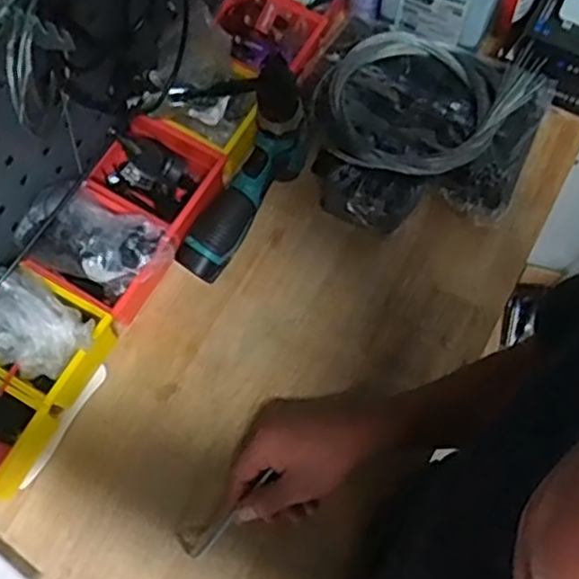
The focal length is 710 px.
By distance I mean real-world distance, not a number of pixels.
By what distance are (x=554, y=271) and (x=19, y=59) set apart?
3.287 ft

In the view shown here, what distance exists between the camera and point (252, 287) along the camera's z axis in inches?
29.86

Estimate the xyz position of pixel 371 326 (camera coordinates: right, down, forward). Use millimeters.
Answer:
(86, 39, 745)

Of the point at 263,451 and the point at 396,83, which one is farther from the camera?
the point at 396,83

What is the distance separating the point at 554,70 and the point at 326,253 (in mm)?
306

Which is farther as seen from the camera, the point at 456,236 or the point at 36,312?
the point at 456,236

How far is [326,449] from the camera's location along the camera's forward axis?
623 mm

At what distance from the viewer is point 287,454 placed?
639 mm

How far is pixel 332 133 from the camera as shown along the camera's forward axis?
747 mm

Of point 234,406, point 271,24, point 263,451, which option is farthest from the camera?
point 271,24

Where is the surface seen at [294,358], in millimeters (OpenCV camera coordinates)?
(5, 71, 737)

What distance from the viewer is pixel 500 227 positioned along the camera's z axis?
76.3 cm

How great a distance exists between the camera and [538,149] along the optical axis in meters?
0.770

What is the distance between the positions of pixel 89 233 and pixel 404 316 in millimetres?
330

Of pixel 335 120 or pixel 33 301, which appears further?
pixel 335 120

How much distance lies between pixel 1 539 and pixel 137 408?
0.174 m

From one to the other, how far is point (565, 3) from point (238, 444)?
54.6cm

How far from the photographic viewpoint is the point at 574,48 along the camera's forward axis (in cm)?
71.2

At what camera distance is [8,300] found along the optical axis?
0.652 m

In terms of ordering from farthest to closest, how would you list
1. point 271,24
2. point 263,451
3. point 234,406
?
1. point 271,24
2. point 234,406
3. point 263,451

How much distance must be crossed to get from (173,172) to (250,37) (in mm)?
186

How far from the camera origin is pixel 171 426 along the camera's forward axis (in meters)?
0.708

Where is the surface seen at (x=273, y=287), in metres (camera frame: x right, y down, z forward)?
(-0.017, -0.003, 0.760)
